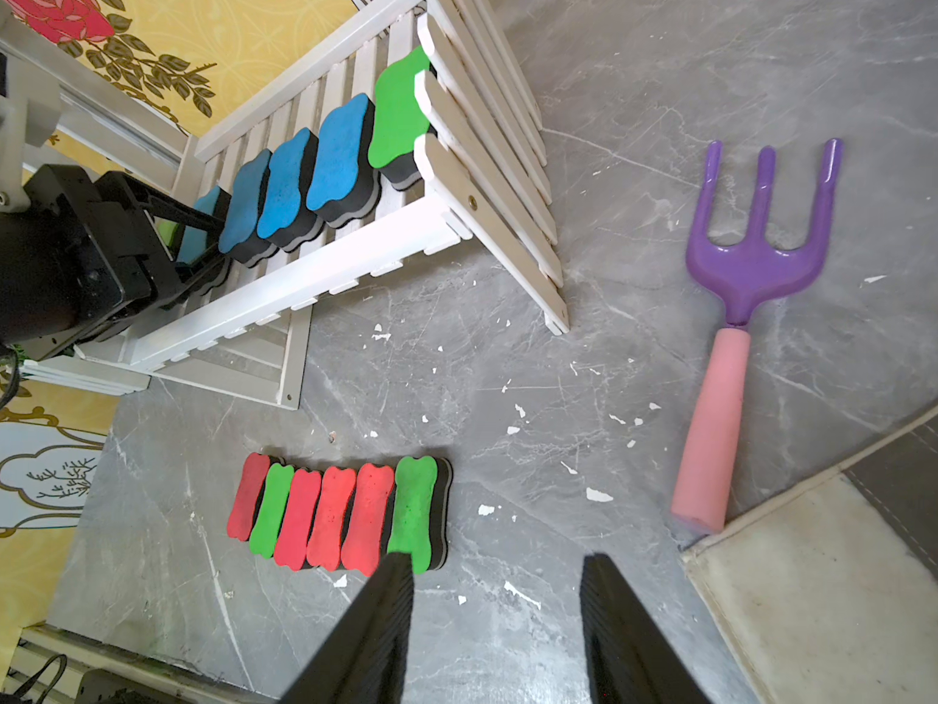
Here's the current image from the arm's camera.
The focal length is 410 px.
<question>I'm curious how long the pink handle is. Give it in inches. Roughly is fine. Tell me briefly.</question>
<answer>Probably 4 inches.</answer>
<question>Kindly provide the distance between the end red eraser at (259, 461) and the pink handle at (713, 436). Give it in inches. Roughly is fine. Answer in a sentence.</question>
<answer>I'd say 15 inches.</answer>
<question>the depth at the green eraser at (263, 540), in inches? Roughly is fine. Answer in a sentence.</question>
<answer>Its depth is about 14 inches.</answer>
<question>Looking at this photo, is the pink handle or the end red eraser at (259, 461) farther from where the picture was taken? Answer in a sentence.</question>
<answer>That's the end red eraser.</answer>
